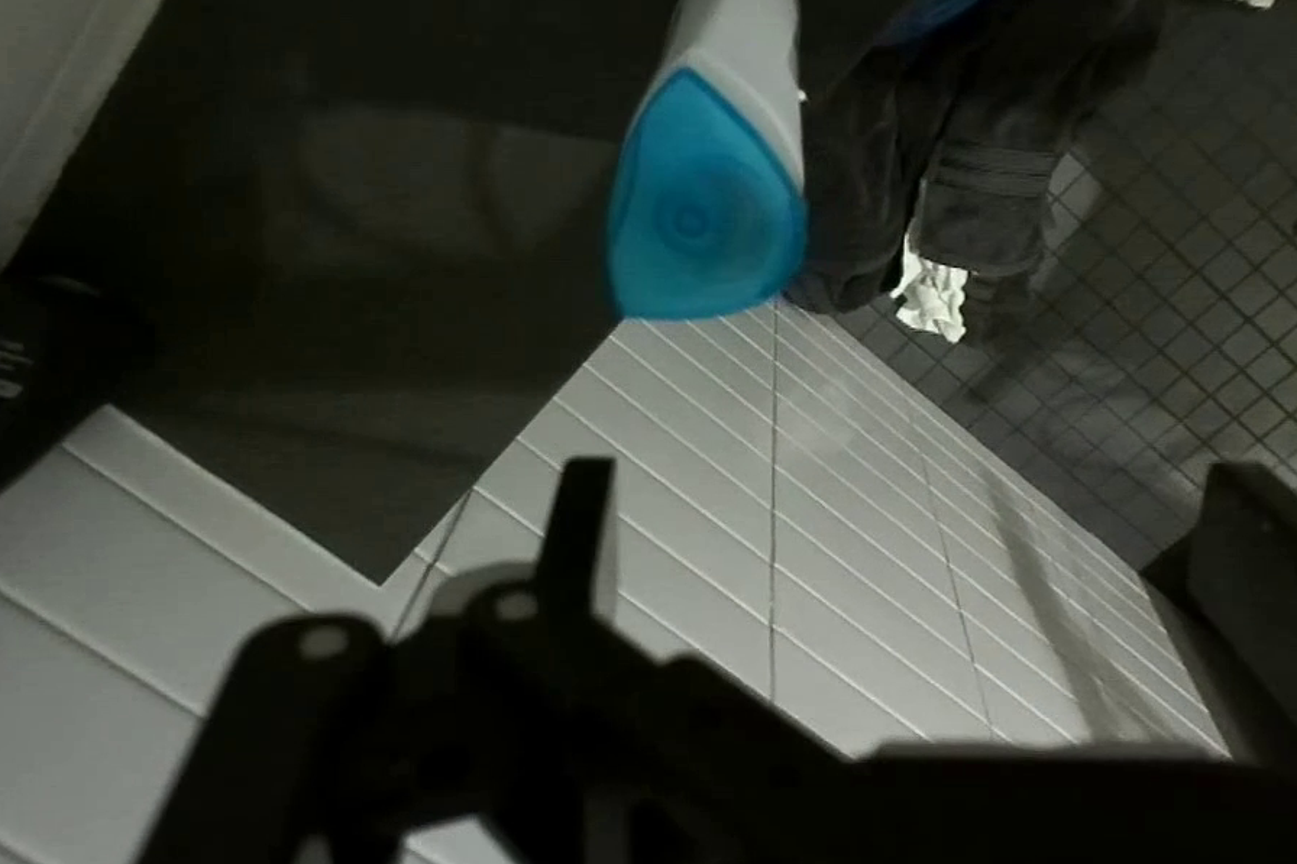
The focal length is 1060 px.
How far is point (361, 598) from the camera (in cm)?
49.5
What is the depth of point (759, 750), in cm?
8.5
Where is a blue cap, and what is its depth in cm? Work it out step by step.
Location: (707, 210)
Edges: (707, 83), (707, 316)
Span in the image = 316 - 83 = 233 px
Actual span ≈ 4.4 cm
Distance from the camera = focal length × actual span / span in the image = 1060 × 4.4 / 233 = 20.0 cm
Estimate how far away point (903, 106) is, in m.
1.29
